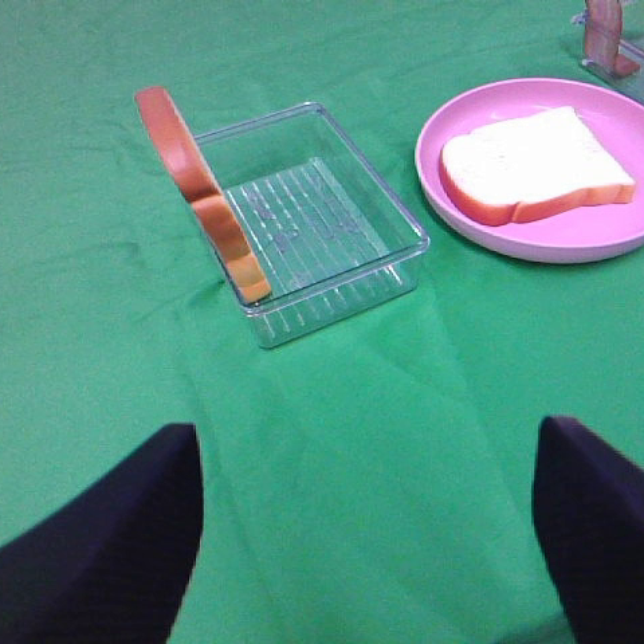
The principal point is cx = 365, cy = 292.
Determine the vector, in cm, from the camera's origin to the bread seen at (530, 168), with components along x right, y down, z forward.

(12.9, -9.7, 51.8)

